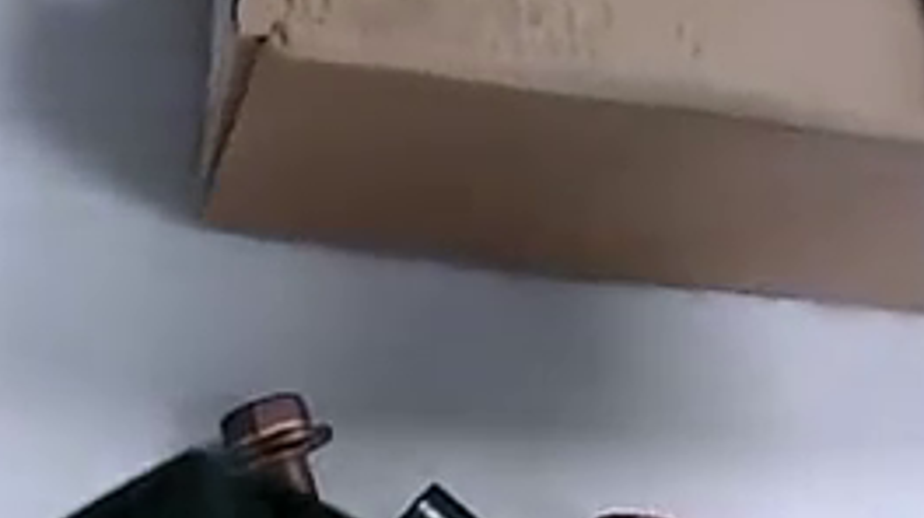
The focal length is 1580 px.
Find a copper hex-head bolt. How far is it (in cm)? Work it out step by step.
Position in the image: (267, 435)
Edges: (226, 418), (316, 448)
Size in the image = √((316 - 226)² + (448 - 418)²) = 95 px
Real size ≈ 1.6 cm
Distance = focal length × real size / size in the image = 1580 × 1.6 / 95 = 26.6 cm
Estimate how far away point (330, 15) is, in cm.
31.6
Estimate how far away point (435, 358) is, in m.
0.289
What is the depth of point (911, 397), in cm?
30.7
